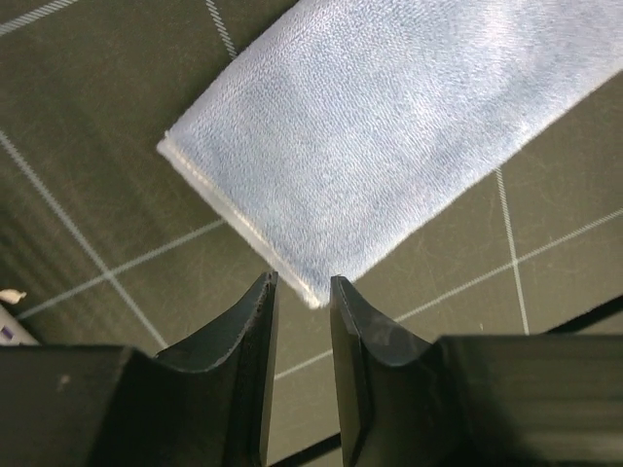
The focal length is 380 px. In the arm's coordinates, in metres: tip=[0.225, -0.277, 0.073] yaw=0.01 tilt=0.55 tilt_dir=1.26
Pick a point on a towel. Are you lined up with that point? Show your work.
Towel: pixel (366, 111)
Where the gripper would land: (288, 245)
Offset right in the image ~ 0.036 m
Offset up in the image ~ 0.062 m
Image right, in the arm's axes = (cos(yaw), sin(yaw)) = (cos(0.01), sin(0.01)) = (1.000, 0.010)
Image up, in the arm's axes = (-sin(yaw), cos(yaw)) = (-0.010, 1.000)
Move = offset right * image right + offset up * image up = 0.036 * (1.000, 0.010) + 0.062 * (-0.010, 1.000) = (0.035, 0.062) m
Goal = tip + move = (0.225, -0.277) + (0.035, 0.062) = (0.260, -0.215) m
Distance to move = sqrt(0.035**2 + 0.062**2) = 0.071 m
Lined up (within 0.02 m)? 0.071 >= 0.02, so no
